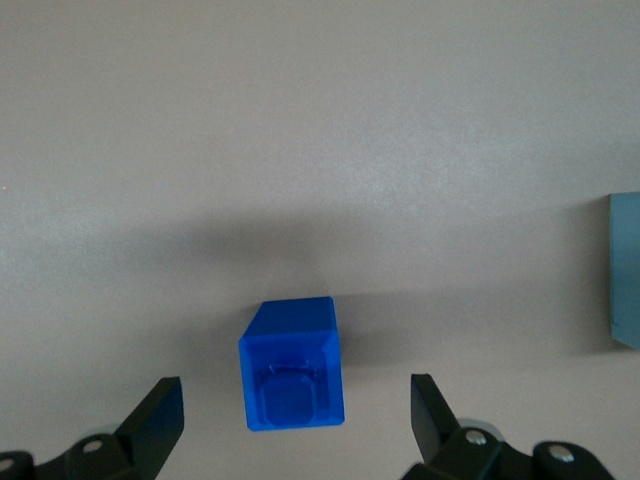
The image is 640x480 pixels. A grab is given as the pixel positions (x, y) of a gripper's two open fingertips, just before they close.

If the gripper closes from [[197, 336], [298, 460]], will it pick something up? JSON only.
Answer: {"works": false, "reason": "slips"}

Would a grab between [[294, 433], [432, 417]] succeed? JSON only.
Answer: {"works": false, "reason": "slips"}

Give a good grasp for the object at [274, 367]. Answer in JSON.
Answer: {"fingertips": [[224, 375], [364, 365]]}

